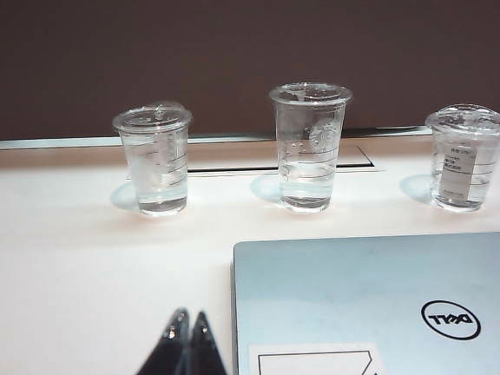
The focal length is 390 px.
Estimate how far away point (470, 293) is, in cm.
32.8
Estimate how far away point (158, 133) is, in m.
0.451
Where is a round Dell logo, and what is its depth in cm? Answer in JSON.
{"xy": [446, 318], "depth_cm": 30.4}
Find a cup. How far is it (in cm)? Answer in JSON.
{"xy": [310, 109], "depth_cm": 43.5}
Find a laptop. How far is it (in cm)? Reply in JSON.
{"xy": [389, 305], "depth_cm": 31.9}
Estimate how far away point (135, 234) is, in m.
0.466
